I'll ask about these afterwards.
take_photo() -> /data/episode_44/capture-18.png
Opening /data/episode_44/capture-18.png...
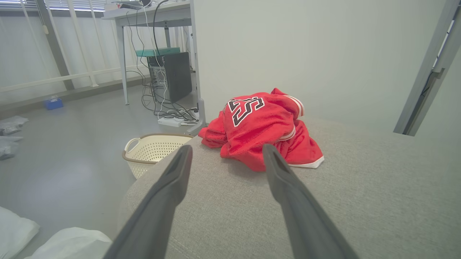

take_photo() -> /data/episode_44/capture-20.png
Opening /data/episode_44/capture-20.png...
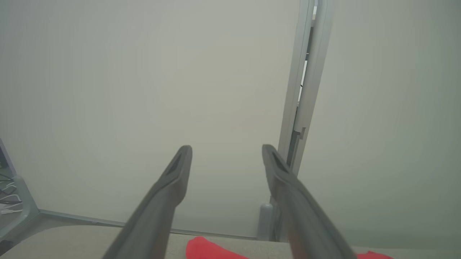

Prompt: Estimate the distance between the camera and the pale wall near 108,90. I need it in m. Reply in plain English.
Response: The range from the camera to the pale wall near 108,90 is 0.461 metres.

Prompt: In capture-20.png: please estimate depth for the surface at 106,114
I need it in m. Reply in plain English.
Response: The distance between the lens and the surface at 106,114 is 0.487 metres.

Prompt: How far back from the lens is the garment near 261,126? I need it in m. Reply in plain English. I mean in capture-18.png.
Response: The garment near 261,126 is at a depth of 0.275 metres.

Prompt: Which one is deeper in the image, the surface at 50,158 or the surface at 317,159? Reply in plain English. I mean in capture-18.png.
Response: Of the two, the surface at 317,159 and the surface at 50,158, the farther is the surface at 50,158.

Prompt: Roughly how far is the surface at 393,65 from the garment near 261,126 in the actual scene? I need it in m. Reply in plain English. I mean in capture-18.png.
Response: The estimated distance from the garment near 261,126 to the surface at 393,65 is 0.620 metres.

